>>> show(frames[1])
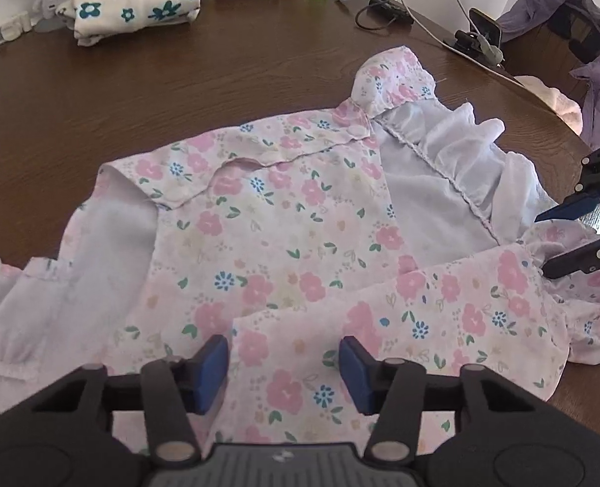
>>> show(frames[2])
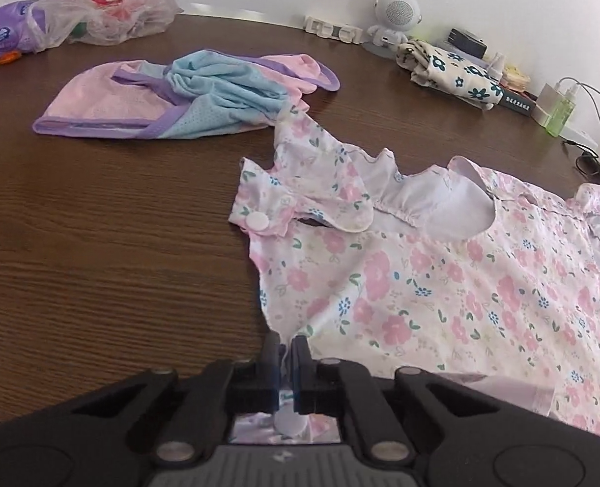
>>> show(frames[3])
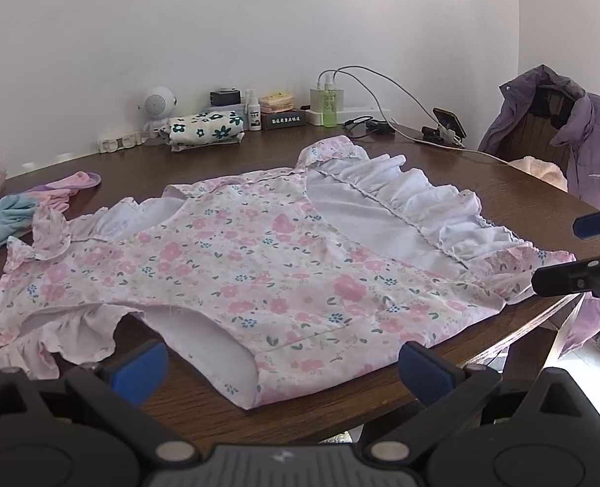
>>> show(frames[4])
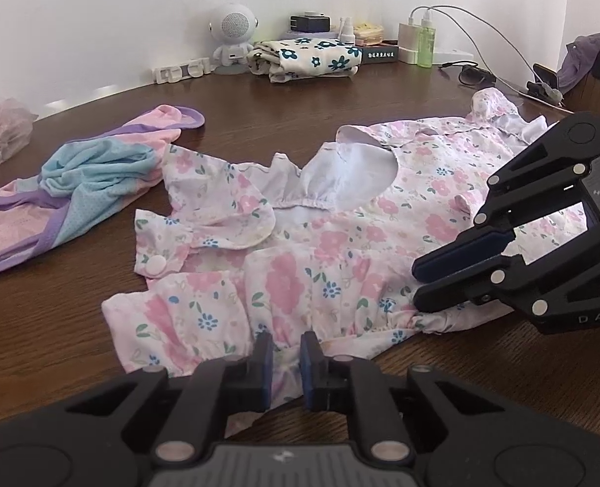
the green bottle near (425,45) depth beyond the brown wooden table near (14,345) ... 49.2 centimetres.
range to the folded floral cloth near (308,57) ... 49.3 centimetres.
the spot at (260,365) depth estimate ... 11.2 centimetres.
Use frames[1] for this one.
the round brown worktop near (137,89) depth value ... 27.4 centimetres.
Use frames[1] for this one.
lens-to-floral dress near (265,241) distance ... 19.4 centimetres.
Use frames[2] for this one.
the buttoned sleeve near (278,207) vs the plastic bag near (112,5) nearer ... The buttoned sleeve.
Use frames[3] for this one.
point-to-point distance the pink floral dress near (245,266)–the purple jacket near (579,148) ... 90.9 centimetres.
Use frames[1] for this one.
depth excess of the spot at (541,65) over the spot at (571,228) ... 45.1 centimetres.
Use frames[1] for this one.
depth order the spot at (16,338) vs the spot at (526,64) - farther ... The spot at (526,64).
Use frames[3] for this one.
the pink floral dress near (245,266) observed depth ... 30.9 centimetres.
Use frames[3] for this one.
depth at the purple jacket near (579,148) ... 71.4 centimetres.
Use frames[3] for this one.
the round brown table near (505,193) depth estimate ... 46.9 centimetres.
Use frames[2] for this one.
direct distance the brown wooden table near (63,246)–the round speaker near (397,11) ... 60.8 centimetres.
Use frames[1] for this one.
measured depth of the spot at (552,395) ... 17.8 centimetres.
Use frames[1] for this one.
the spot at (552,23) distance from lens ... 62.4 centimetres.
